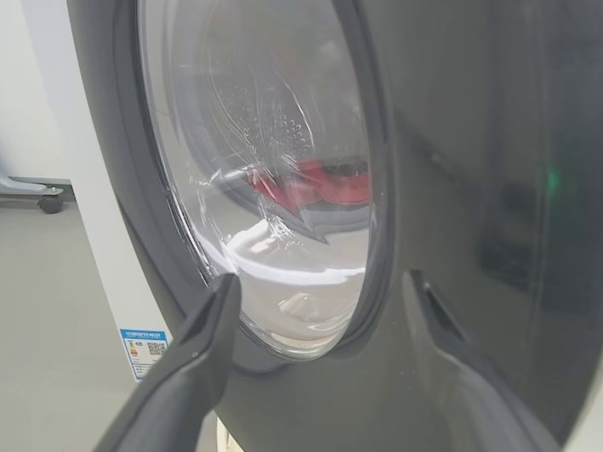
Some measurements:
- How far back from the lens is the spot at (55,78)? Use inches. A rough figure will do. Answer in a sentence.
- I'd estimate 16 inches.
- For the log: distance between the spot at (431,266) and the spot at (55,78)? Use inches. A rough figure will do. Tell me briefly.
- Around 17 inches.
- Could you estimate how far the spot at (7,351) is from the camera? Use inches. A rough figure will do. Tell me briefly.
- Close to 24 inches.
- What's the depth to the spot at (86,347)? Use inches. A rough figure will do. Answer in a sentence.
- The camera is 25 inches from the spot at (86,347).
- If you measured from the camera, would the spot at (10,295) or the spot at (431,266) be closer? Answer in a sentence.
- That's the spot at (431,266).
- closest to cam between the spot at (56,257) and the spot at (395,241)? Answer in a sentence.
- The spot at (395,241) is closest.
